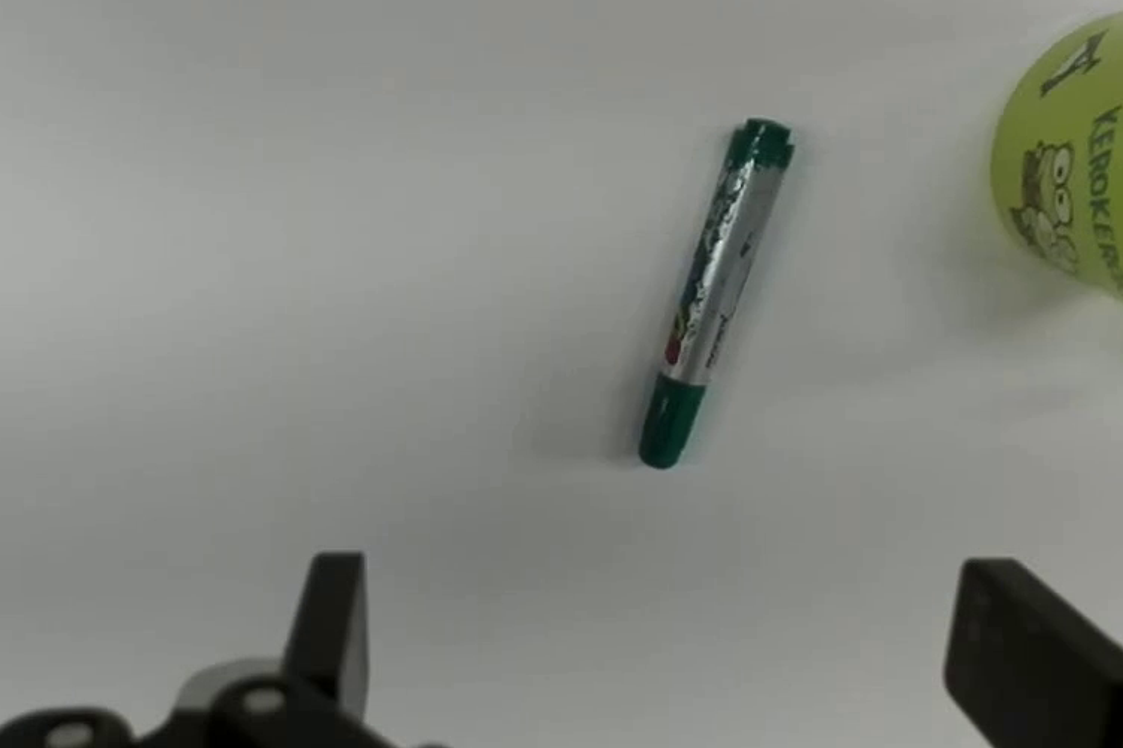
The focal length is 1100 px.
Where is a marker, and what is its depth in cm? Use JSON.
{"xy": [716, 288], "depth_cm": 35.9}
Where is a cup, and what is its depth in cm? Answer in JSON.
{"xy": [1083, 164], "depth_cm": 29.7}
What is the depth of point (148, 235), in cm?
37.9
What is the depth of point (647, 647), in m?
0.431
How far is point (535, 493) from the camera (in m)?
0.409
